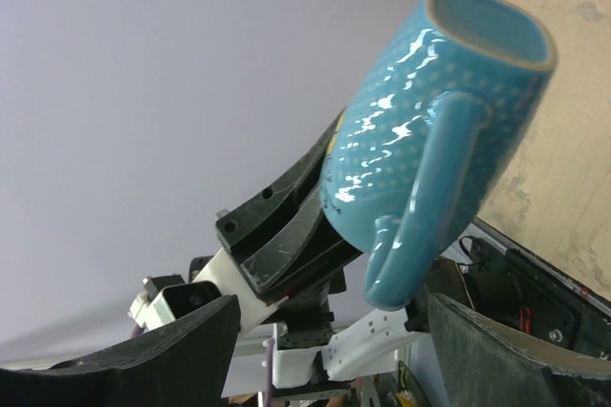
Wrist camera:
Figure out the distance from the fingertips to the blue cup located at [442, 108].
8 cm
